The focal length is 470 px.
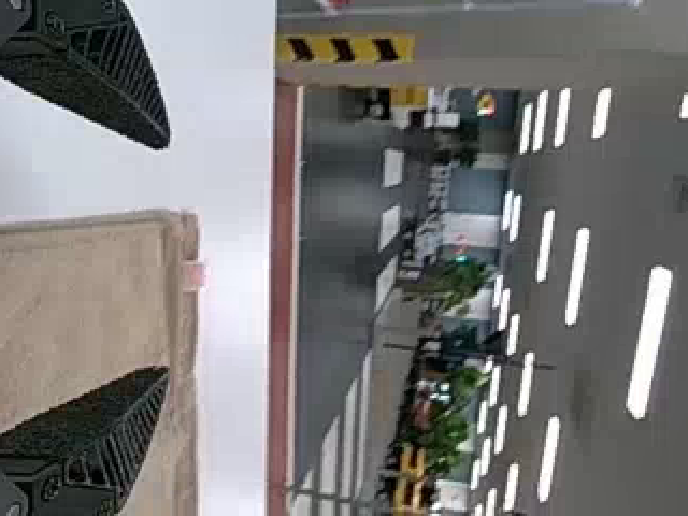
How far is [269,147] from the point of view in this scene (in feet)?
1.849

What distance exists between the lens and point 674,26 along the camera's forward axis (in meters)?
1.674

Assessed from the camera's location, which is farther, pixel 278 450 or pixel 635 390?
pixel 635 390

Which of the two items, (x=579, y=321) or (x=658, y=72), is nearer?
(x=658, y=72)

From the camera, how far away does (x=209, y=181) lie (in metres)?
0.441

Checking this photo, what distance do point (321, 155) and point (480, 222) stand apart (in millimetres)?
6270

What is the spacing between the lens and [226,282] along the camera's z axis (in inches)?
19.61

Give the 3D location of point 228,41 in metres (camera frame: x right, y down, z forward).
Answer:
(-0.111, -0.209, 0.448)

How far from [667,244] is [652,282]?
357 millimetres

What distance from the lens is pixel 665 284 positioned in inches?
140.41

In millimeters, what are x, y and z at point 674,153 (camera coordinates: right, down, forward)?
(2642, -836, 3650)

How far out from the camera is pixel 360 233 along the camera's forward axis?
17.075 feet

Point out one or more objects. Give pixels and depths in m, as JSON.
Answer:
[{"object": "towel", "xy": [72, 323], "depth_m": 0.294}]

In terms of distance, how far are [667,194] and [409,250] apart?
17.779ft

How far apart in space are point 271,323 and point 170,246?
8.405 feet

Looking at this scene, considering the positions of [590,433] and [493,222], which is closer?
[590,433]

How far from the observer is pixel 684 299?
3302 millimetres

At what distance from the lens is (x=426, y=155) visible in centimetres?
942.6
